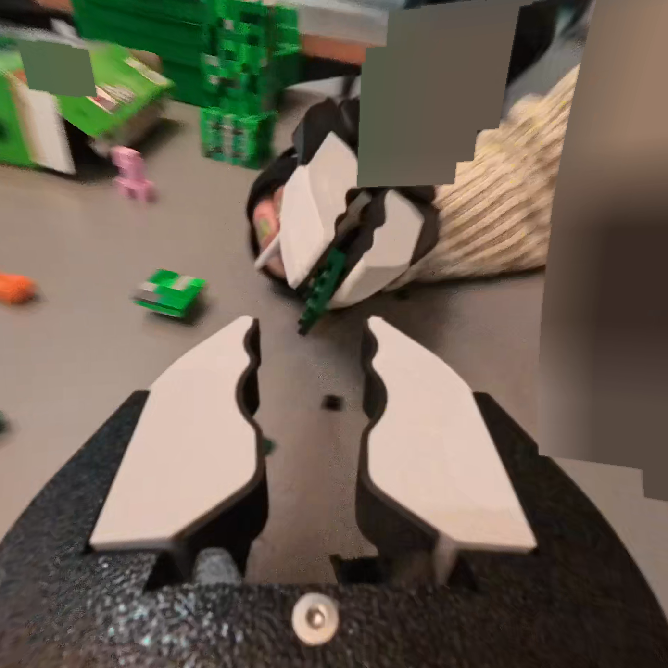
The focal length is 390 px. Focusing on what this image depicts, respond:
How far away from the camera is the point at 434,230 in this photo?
0.214 metres

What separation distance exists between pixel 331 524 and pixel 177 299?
0.155 metres

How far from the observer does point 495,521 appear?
0.216 feet

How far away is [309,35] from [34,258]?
0.717 metres

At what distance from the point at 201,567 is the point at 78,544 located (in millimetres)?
21

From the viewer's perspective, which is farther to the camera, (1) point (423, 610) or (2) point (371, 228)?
(2) point (371, 228)

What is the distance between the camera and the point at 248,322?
121 millimetres

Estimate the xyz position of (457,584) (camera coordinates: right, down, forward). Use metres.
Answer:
(0.020, 0.042, 0.064)

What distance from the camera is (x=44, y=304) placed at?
23.1cm

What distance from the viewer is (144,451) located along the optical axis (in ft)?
0.244

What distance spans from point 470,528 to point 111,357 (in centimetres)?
20.8

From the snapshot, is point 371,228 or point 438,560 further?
point 371,228

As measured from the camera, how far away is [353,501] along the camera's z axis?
17.4 cm

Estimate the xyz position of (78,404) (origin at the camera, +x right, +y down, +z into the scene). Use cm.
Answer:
(-12.8, 3.5, 18.5)

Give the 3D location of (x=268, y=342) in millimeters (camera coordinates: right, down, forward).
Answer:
(-42, 6, 243)

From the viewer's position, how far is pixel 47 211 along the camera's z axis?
310 mm

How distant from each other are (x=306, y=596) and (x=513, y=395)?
0.225 meters

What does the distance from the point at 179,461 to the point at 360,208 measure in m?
0.164

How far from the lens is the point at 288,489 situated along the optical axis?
0.172m

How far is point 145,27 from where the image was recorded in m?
0.552
